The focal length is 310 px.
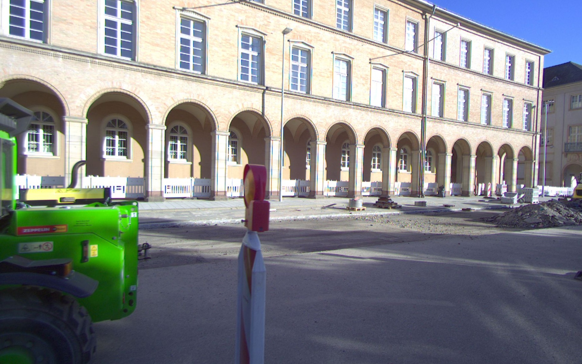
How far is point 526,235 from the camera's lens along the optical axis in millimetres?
8781

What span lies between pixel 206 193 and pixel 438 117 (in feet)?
60.5

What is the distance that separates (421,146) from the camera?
76.6ft

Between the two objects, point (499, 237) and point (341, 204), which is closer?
point (499, 237)

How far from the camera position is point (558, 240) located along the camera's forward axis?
8117mm

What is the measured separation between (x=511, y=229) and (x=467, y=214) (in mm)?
5491

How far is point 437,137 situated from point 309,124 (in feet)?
39.8

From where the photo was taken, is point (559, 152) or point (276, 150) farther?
point (559, 152)

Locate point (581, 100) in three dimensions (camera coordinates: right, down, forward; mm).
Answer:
(34455, -9335, 36504)

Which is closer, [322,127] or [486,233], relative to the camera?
[486,233]

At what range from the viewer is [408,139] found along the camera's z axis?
89.2 feet

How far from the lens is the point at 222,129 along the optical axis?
16.0m

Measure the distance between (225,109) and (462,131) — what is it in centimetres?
1995

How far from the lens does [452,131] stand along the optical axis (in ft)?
82.3

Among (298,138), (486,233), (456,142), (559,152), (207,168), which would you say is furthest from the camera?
(559,152)

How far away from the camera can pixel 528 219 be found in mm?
12054

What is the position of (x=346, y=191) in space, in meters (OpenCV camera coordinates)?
(3.71, 0.64, 20.94)

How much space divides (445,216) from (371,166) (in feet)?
38.2

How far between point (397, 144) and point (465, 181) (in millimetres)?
6489

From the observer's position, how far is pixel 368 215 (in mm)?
14037

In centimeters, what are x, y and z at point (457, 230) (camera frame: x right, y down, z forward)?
(568, 158, 1059)

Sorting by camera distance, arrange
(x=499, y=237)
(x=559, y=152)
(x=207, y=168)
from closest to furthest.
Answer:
1. (x=499, y=237)
2. (x=207, y=168)
3. (x=559, y=152)

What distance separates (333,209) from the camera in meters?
14.3
